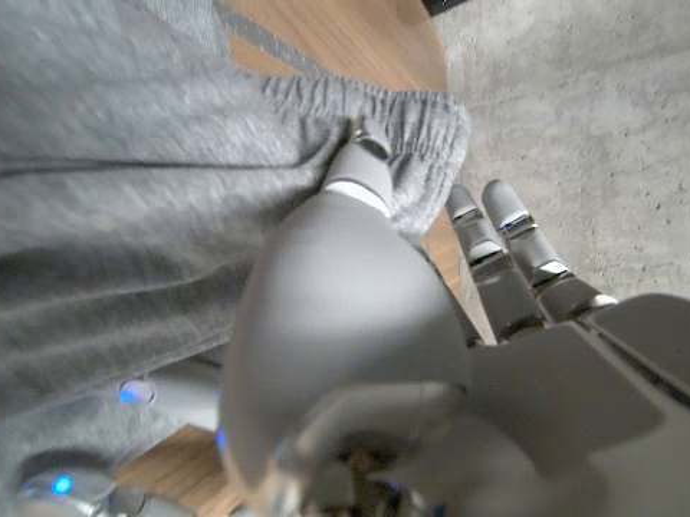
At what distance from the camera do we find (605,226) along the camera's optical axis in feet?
1.975

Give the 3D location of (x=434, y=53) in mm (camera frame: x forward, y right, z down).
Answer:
(686, 196, -403)

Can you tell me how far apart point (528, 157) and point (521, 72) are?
16.1cm

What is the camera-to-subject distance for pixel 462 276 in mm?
765

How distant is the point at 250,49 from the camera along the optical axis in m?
0.261

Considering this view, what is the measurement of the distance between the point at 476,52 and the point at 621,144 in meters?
0.345

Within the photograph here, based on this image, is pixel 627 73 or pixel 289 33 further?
pixel 627 73

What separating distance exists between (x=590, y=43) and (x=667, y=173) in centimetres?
26.9

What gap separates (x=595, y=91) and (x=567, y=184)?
0.538 ft

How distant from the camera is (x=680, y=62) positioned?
1.709 ft

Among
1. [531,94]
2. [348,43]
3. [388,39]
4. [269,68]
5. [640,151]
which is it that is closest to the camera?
[269,68]

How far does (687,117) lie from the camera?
52.2 centimetres

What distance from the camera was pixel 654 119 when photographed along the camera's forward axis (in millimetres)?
545

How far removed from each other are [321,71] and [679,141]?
25.91 inches

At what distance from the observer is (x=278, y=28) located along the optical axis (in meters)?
0.287

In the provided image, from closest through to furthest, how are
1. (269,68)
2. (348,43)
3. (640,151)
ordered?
(269,68) < (348,43) < (640,151)

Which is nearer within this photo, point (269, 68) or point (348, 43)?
point (269, 68)

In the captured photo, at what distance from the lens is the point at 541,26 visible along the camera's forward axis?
0.626 m

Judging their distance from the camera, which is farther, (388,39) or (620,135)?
(620,135)

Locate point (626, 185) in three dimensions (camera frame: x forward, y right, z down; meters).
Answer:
(0.577, 0.549, -0.130)

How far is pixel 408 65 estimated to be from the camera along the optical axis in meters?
0.548

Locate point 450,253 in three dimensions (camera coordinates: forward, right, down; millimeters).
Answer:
(691, 237, -10)

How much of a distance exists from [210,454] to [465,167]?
703 mm
